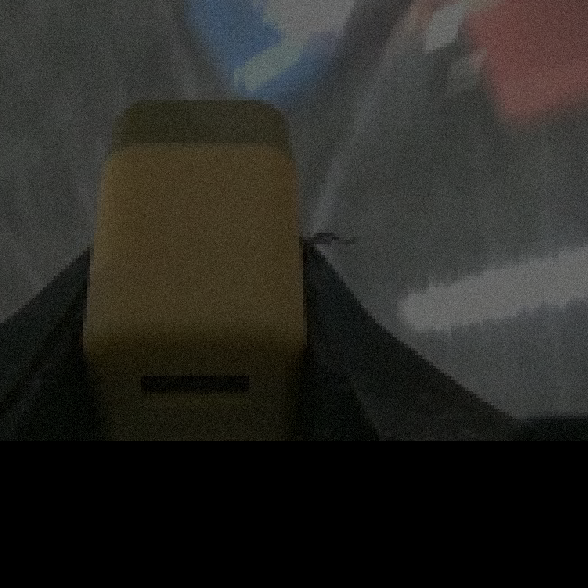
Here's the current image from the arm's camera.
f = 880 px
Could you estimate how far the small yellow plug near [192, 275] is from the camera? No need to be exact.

Roughly 4 in.

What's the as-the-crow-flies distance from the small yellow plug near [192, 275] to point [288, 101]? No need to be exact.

Roughly 7 in.

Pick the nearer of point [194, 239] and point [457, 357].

Point [194, 239].

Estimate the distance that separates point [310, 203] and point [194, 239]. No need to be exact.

Roughly 7 in.

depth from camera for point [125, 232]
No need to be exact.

Roughly 4 in.

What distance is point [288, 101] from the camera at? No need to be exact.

Roughly 10 in.

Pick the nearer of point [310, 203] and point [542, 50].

Point [542, 50].

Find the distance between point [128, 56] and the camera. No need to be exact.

Roughly 12 in.

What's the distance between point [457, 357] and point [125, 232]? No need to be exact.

Roughly 7 in.

